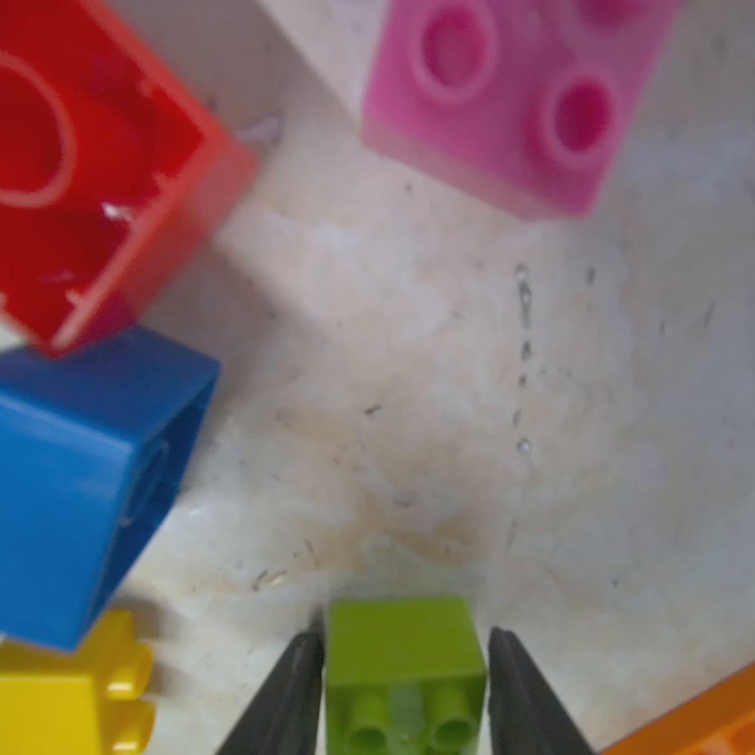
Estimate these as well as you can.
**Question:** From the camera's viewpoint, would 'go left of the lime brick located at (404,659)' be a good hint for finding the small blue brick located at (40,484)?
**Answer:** Yes.

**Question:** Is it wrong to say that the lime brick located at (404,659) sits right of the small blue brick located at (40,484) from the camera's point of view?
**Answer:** No.

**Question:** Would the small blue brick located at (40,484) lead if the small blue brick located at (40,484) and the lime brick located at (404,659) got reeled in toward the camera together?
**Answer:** Yes.

